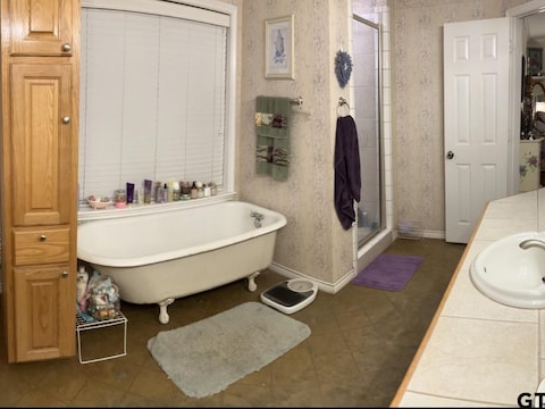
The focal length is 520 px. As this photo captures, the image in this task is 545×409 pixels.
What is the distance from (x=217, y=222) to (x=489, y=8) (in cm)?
316

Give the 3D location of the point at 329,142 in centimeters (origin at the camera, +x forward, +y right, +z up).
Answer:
(374, 41, 44)

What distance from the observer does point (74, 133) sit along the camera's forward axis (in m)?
2.45

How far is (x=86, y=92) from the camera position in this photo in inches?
137

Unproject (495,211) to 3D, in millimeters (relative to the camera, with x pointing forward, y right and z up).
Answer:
(3278, 1367, -45)

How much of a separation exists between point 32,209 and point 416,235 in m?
3.82

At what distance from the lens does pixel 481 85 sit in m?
4.86

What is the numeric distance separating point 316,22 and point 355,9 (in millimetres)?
727

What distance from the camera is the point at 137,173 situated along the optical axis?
3816 mm

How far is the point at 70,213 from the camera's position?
2.51 m

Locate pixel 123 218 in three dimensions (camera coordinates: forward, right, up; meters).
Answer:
(3.56, -1.04, -0.10)

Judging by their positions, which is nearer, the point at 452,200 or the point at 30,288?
the point at 30,288

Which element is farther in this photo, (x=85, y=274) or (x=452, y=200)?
(x=452, y=200)

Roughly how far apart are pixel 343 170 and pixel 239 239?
0.95 m

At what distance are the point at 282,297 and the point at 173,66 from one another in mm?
1894

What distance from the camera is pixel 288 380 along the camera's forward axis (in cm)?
238

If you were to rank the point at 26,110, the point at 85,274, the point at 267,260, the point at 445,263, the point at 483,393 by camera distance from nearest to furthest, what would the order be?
the point at 483,393 → the point at 26,110 → the point at 85,274 → the point at 267,260 → the point at 445,263

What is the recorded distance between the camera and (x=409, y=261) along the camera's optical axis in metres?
4.49

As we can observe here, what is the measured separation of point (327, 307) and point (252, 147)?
146 cm

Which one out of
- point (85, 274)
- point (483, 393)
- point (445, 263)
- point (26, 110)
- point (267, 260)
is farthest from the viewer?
point (445, 263)

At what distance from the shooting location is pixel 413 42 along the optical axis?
5117 mm

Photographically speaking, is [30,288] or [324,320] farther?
[324,320]

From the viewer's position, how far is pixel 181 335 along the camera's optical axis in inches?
116
